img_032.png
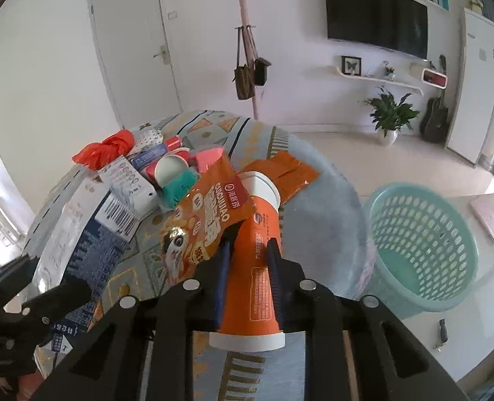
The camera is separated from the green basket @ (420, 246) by 14.5 inches.
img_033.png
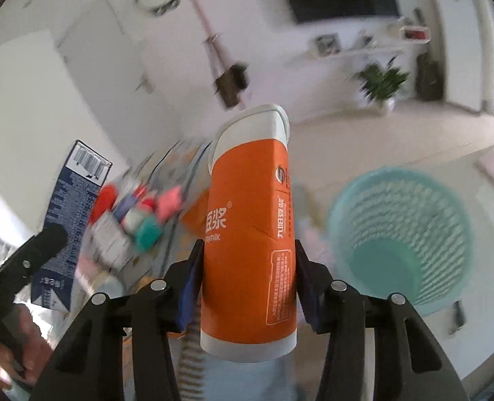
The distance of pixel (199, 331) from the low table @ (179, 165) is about 13.1 inches.
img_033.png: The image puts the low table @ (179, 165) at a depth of 16.8 inches.
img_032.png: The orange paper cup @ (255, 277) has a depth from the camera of 4.2 inches.
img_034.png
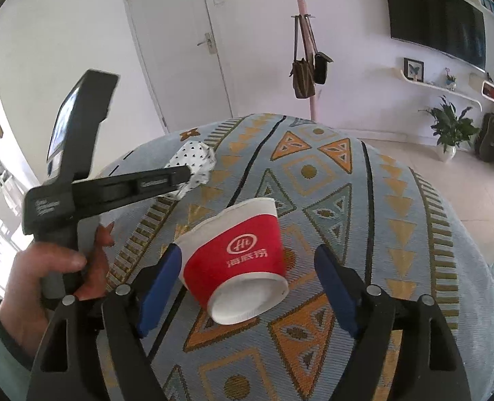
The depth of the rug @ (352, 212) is 6.6 inches.
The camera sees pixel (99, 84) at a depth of 4.0 inches.
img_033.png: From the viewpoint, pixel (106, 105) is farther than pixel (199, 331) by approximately 59.4 inches.
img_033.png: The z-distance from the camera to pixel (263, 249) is 3.6 inches.
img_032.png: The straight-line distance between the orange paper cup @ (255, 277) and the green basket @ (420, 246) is 19.5 inches.
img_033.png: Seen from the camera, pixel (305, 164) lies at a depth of 55.8 inches.
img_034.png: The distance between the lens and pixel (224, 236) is 5.1 inches.
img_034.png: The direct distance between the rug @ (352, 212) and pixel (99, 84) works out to 8.8 inches.
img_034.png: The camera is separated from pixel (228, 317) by 4.7 inches.
